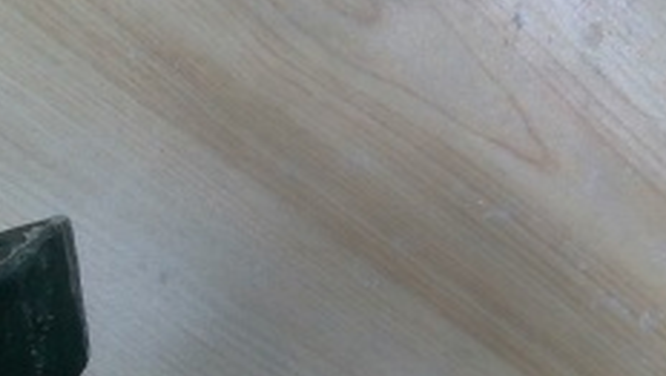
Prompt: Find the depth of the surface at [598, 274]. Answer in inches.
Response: 5.6 inches

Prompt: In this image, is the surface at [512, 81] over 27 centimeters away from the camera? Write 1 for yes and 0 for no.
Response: 0

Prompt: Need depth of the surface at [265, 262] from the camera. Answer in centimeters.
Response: 14.3 centimeters

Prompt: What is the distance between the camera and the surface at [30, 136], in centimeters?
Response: 13.7 centimeters

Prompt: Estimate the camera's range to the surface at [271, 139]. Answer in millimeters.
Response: 137 millimeters

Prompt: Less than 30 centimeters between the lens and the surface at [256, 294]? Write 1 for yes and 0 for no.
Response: 1

